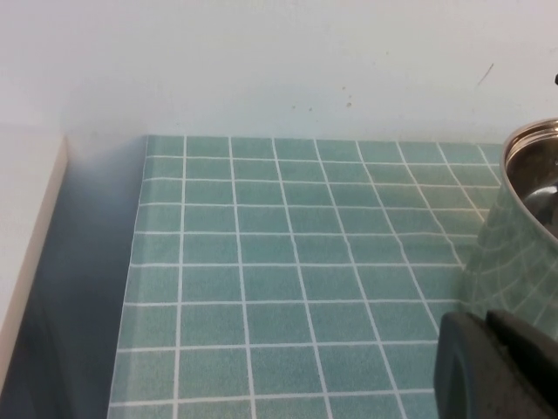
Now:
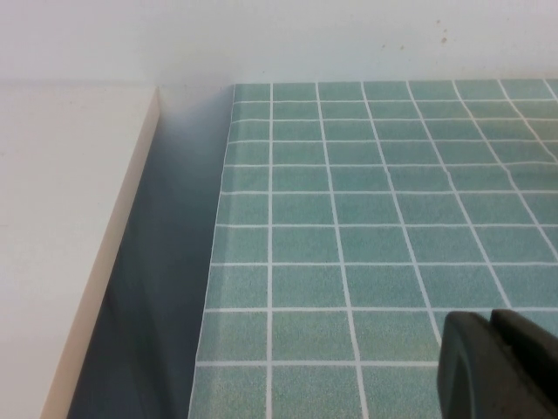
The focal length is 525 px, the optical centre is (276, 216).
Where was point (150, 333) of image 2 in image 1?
[54, 371]
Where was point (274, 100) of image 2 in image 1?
[187, 156]
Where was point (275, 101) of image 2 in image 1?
[188, 157]
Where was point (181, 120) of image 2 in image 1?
[91, 166]
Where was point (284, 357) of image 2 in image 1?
out of view
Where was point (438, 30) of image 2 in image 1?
[343, 97]
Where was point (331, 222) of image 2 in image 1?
[239, 298]
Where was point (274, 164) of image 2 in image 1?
[185, 231]
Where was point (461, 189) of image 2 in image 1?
[359, 262]
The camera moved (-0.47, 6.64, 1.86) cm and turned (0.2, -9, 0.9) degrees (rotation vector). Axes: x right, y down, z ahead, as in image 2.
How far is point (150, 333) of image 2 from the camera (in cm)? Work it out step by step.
Same point in image 1: (54, 371)
Lens distortion: small
Corrected for the turn = (54, 371) rotated by (-0.2, 9, -0.9) degrees = (148, 368)
Shift in y = 368 − 333 = 35 px
Pixels from centre = 368 − 216 = 152 px
Depth = (focal length × move down − pixels from centre × move ahead) / shift = (525 × 6.64 − 152 × 1.86) / 35 = (3486 − 282.72) / 35 = 3203.28 / 35 = 91.5 cm
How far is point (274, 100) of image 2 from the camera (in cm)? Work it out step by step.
Same point in image 1: (187, 156)
Lens distortion: small
Corrected for the turn = (187, 156) rotated by (-0.2, 9, -0.9) degrees = (269, 159)
Shift in y = 159 − 100 = 59 px
Pixels from centre = 159 − 216 = -57 px
Depth = (focal length × move down − pixels from centre × move ahead) / shift = (525 × 6.64 − (-57) × 1.86) / 59 = (3486 − (-106.02)) / 59 = 3592.02 / 59 = 60.9 cm
